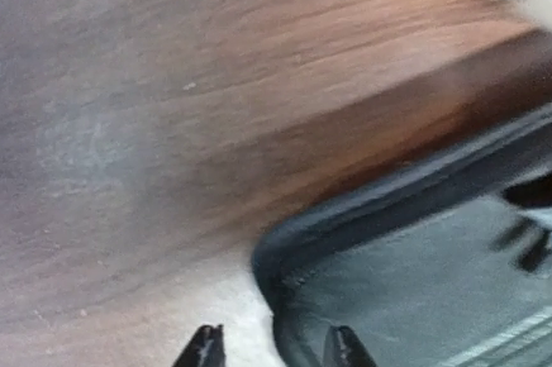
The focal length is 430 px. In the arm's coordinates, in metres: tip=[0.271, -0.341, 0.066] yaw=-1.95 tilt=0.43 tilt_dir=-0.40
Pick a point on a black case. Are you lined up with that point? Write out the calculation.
Black case: pixel (494, 267)
Where the gripper would land: (273, 276)
Error right in the picture ≈ 0.084 m
Error up in the picture ≈ -0.001 m
Picture right, in the arm's axes = (cos(yaw), sin(yaw)) = (cos(-1.95), sin(-1.95)) = (-0.370, -0.929)
Picture up, in the arm's axes = (-sin(yaw), cos(yaw)) = (0.929, -0.370)
Move = error right · picture right + error up · picture up = 0.084 · (-0.370, -0.929) + (-0.001) · (0.929, -0.370) = (-0.032, -0.078) m
Goal = tip + move = (0.271, -0.341) + (-0.032, -0.078) = (0.239, -0.419) m
Distance to move = √((-0.032)² + (-0.078)²) = 0.084 m
Lined up (within 0.02 m)? 0.084 ≥ 0.02, so no
